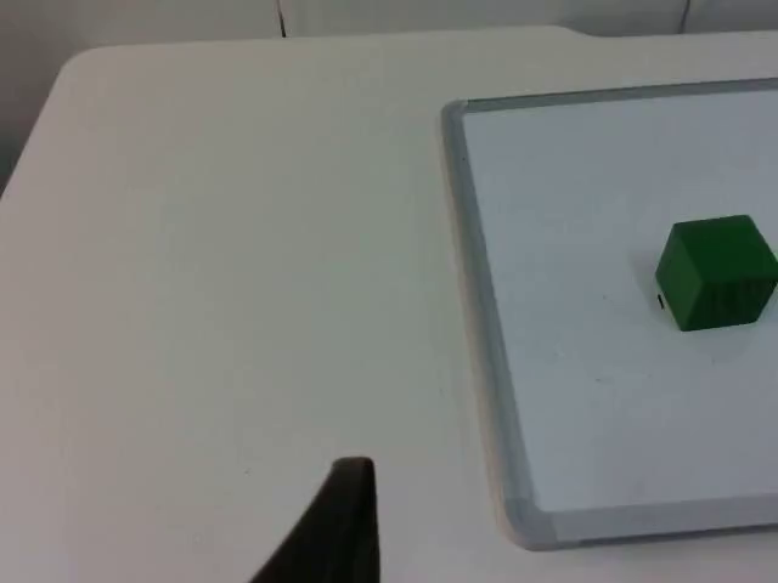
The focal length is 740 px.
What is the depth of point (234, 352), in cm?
48.0
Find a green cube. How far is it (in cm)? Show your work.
Pixel: (717, 272)
Edges: (710, 219), (724, 326)
Size in the image = √((724 - 710)² + (326 - 219)²) = 108 px
Actual size ≈ 6.7 cm
Distance from the camera = focal length × actual size / size in the image = 740 × 6.7 / 108 = 45.9 cm
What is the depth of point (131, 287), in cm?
52.0
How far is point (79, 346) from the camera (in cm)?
48.7
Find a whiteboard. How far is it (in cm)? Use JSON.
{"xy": [638, 431], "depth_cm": 43.3}
